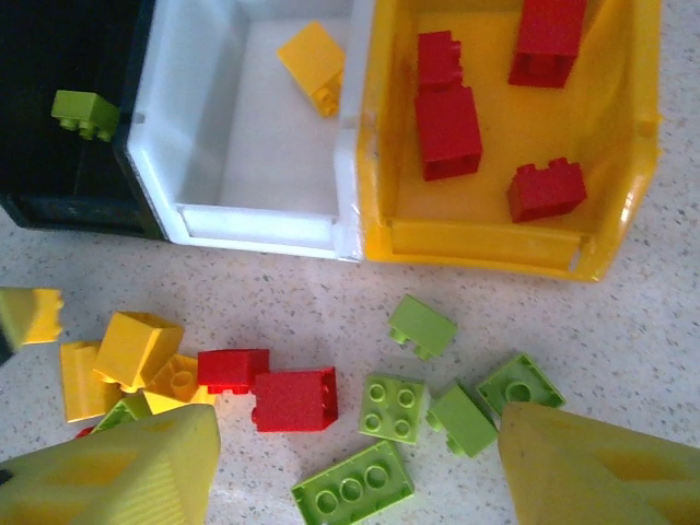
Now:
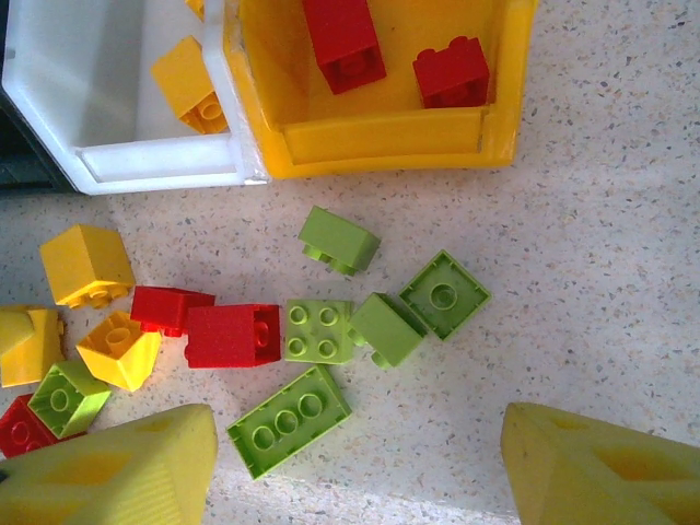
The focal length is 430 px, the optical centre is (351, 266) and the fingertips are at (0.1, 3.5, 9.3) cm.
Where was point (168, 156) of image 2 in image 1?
[267, 225]
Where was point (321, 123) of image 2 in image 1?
[427, 221]
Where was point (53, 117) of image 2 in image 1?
[164, 176]
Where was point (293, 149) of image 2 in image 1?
[395, 240]
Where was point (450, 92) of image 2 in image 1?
[546, 208]
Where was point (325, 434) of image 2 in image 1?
[389, 507]
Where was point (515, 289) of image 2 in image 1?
[581, 391]
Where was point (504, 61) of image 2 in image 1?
[617, 206]
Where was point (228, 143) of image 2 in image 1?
[332, 225]
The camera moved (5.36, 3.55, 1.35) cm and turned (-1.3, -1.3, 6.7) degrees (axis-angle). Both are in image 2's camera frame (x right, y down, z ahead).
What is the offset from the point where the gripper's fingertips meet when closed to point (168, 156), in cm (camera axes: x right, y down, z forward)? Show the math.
Match in image 1: (267, 225)
Lens distortion: small
Corrected for the turn = (267, 225) rotated by (1.3, 1.3, -6.7) degrees = (272, 225)
Shift in x = 272 - 168 = 104 px
Pixels from centre = 272 - 351 = -79 px
Depth = (focal length × move right - pixels from centre × move ahead) / shift = (430 × 5.36 - (-79) × 1.35) / 104 = (2304.8 - (-106.65)) / 104 = 2411.45 / 104 = 23.2 cm
Right of the camera = (x - centre x) × depth / focal length = (168 - 351) × 23.2 / 430 = -9.9 cm
Down from the camera = (y - centre y) × depth / focal length = (156 - 266) × 23.2 / 430 = -5.9 cm
Offset = (right, down, depth) - fingertips = (-9.9, -5.9, 23.2) - (0.1, 3.5, 9.3) = (-10.0, -9.4, 13.9) cm
Between the fingers? no
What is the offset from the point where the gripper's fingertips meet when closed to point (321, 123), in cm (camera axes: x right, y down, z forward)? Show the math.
Match in image 1: (427, 221)
Lens distortion: small
Corrected for the turn = (427, 221) rotated by (1.3, 1.3, -6.7) degrees = (431, 202)
Shift in x = 431 - 321 = 110 px
Pixels from centre = 431 - 351 = 80 px
Depth = (focal length × move right - pixels from centre × move ahead) / shift = (430 × 5.36 - 80 × 1.35) / 110 = (2304.8 - 108) / 110 = 2196.8 / 110 = 20.0 cm
Right of the camera = (x - centre x) × depth / focal length = (321 - 351) × 20.0 / 430 = -1.4 cm
Down from the camera = (y - centre y) × depth / focal length = (123 - 266) × 20.0 / 430 = -6.7 cm
Offset = (right, down, depth) - fingertips = (-1.4, -6.7, 20.0) - (0.1, 3.5, 9.3) = (-1.5, -10.2, 10.7) cm
Between the fingers? no
